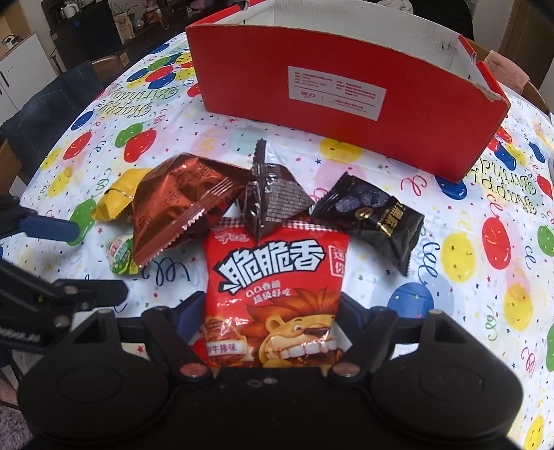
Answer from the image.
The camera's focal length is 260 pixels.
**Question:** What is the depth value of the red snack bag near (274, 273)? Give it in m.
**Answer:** Depth: 0.148 m.

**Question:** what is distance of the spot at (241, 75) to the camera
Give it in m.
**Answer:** Roughly 0.201 m from the viewpoint.

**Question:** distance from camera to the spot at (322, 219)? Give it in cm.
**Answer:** I'd estimate 17.7 cm.

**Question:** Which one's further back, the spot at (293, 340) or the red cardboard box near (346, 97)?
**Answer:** Farther: the red cardboard box near (346, 97)

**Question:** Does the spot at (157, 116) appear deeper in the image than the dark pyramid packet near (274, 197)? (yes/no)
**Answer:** yes

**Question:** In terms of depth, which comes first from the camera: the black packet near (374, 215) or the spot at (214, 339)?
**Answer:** The spot at (214, 339) is in front.

